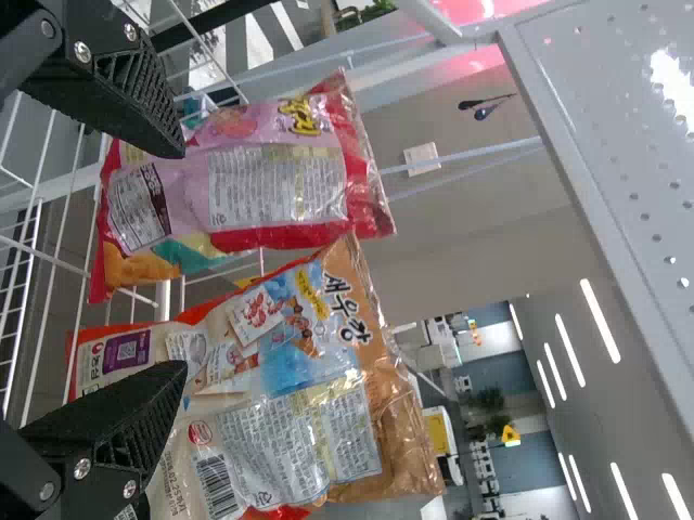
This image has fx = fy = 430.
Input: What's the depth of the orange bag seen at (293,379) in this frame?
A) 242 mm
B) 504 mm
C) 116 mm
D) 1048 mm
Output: A
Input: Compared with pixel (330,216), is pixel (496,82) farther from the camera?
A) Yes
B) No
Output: A
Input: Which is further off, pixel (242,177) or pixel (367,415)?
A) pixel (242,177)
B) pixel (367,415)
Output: A
